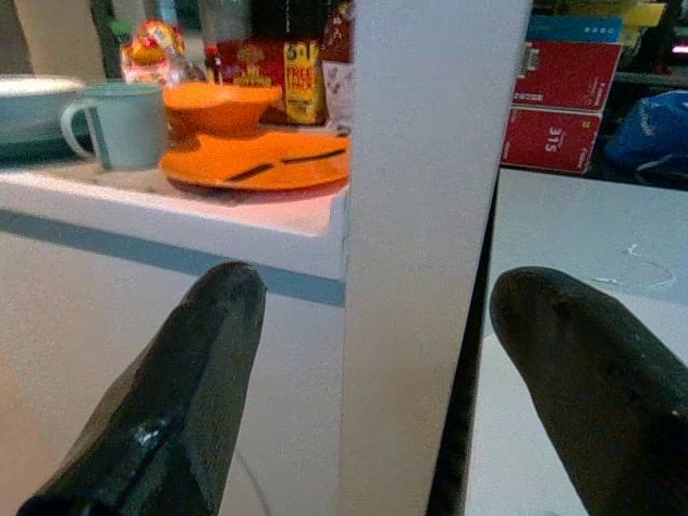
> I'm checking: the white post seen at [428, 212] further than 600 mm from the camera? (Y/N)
N.
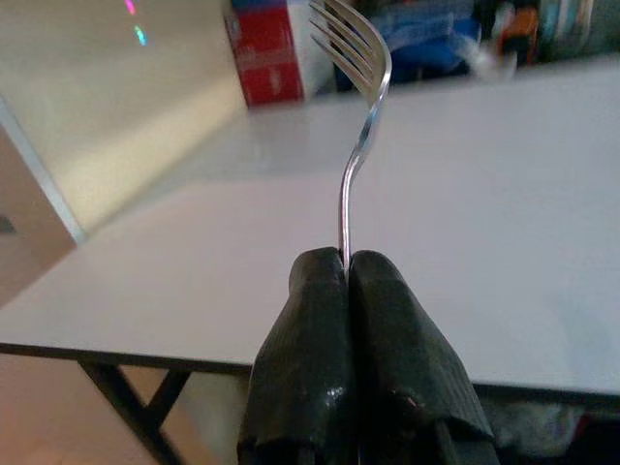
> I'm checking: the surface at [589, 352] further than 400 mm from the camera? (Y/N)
N.
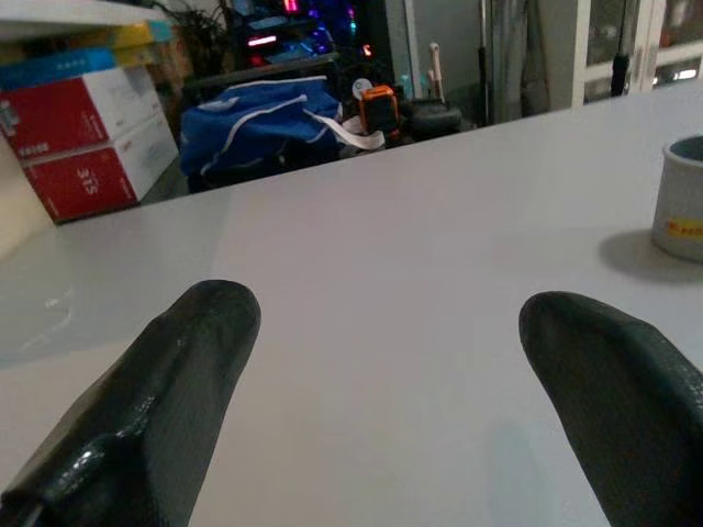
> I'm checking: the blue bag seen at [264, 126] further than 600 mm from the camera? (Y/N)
Y.
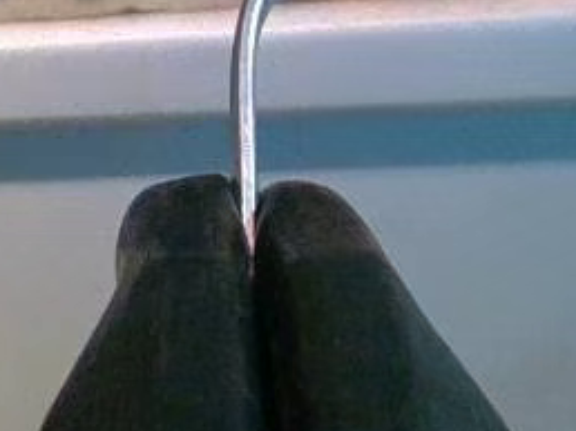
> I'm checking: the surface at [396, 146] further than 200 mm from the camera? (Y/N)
Y.
